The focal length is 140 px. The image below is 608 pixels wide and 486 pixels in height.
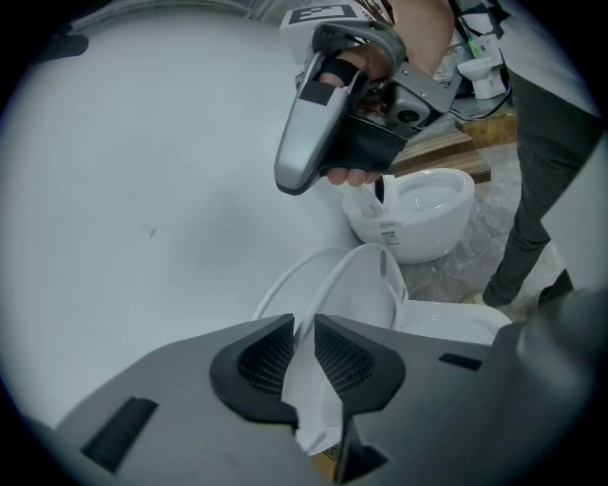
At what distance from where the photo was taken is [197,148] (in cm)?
33.2

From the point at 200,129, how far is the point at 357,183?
543 mm

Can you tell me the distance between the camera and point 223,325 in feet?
1.16

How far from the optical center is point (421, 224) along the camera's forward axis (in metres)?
0.51

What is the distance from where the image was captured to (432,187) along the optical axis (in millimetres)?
585

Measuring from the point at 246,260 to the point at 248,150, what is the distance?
15.50 inches

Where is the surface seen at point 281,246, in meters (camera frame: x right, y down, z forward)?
(-0.081, 0.013, 0.512)

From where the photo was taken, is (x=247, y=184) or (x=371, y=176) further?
(x=247, y=184)

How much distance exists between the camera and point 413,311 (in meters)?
0.34

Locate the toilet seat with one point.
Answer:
(366, 285)

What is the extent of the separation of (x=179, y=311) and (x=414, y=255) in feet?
3.33

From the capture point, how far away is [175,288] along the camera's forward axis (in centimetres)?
28.5

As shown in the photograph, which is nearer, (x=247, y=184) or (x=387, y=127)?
(x=387, y=127)

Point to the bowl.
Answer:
(456, 321)

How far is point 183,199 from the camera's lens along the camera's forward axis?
12.40 inches

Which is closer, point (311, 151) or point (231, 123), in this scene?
point (311, 151)

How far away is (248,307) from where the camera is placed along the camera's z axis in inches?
16.11

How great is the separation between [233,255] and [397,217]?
2.189ft

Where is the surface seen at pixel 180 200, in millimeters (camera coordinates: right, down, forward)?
(-335, -114, 308)
